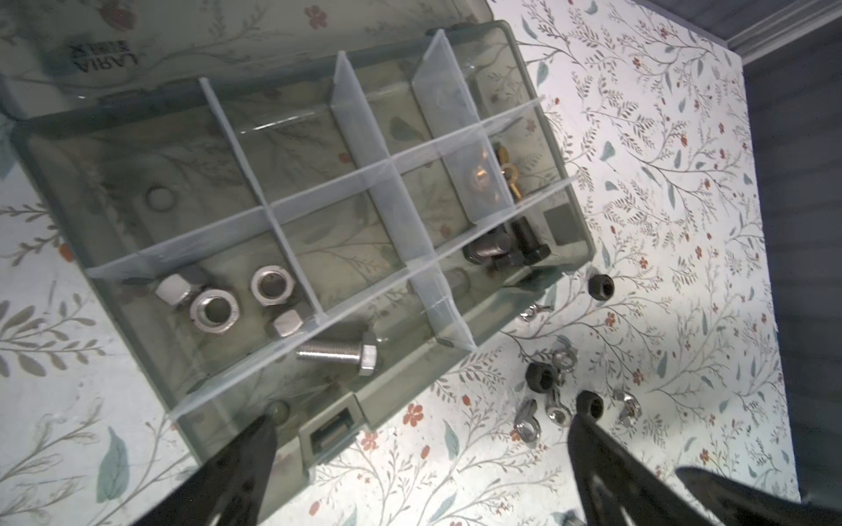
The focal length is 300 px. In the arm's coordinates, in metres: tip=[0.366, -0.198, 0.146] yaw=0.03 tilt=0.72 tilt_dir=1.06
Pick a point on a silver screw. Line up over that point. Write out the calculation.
Silver screw: at (339, 353)
Going straight down, the gripper lands at: (353, 367)
Offset right in the image: about -0.009 m
Offset up in the image: about 0.009 m
Image right, in the arm's axes = (cos(yaw), sin(yaw)) = (cos(0.03), sin(0.03)) = (1.000, 0.030)
Image up, in the arm's axes = (-sin(yaw), cos(yaw)) = (-0.030, 1.000)
Move = offset right * image right + offset up * image up = -0.009 * (1.000, 0.030) + 0.009 * (-0.030, 1.000) = (-0.009, 0.009) m
Goal = tip + move = (0.366, -0.198) + (-0.009, 0.009) = (0.357, -0.189) m
Distance to move = sqrt((-0.009)^2 + 0.009^2) = 0.013 m
Lined up to begin with (within 0.02 m)? 0.013 < 0.02, so yes
